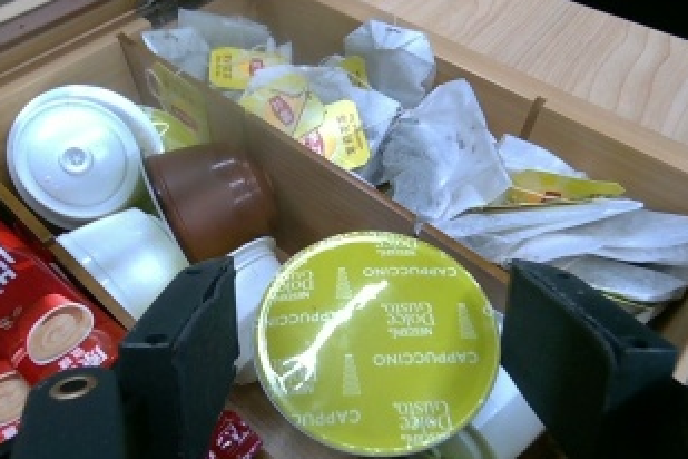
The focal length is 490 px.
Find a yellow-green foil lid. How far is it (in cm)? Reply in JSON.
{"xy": [377, 339], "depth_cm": 9.1}
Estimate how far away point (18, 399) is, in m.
0.106
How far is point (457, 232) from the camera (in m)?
0.138
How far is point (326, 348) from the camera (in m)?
0.090
